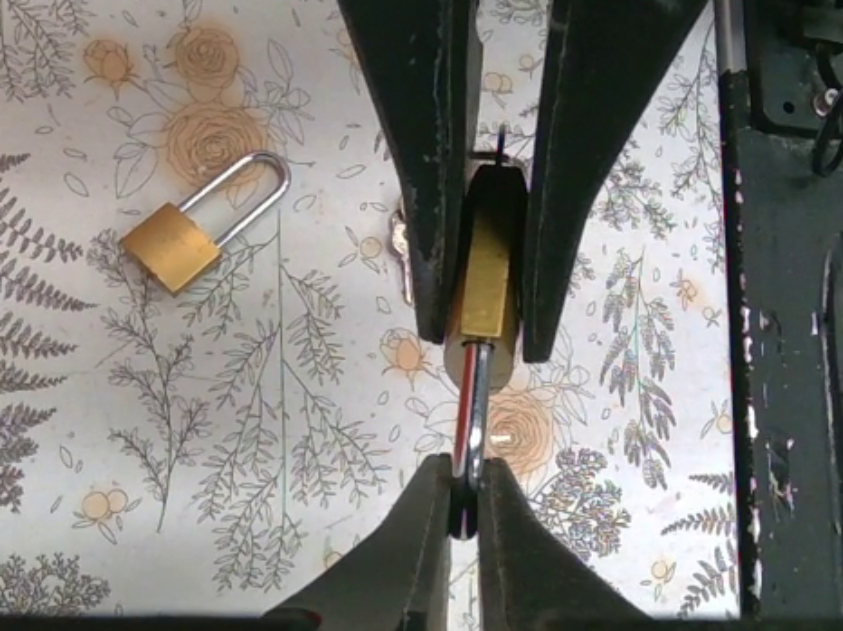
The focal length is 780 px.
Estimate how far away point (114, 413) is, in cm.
30.2
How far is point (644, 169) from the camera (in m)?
0.368
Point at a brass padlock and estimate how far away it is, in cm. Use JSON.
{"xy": [178, 254], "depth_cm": 30.3}
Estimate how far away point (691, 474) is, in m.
0.349
